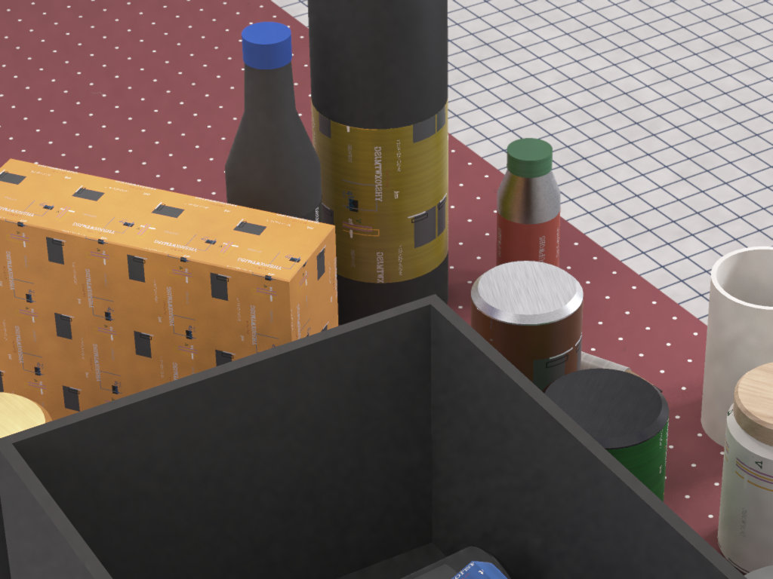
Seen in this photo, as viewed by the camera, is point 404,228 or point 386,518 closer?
point 386,518

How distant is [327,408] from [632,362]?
0.315m

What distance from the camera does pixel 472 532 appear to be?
1340 millimetres

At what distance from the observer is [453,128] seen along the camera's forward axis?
3.641 metres

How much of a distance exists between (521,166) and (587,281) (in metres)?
0.118

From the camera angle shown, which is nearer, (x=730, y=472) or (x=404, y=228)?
(x=730, y=472)

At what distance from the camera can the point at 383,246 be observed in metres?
1.544

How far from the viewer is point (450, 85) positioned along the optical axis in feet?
12.325

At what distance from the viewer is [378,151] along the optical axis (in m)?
1.505

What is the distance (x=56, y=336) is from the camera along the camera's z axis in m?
1.429

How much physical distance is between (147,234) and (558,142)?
2.263 meters

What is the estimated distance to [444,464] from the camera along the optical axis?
4.418ft

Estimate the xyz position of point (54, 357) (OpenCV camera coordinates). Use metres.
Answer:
(-0.200, 0.041, 1.439)

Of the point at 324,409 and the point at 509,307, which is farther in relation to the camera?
the point at 509,307

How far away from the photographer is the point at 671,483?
1.441m

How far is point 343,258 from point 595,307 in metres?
0.178

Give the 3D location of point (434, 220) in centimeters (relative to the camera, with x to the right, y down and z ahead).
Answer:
(3.1, -4.5, 155.2)
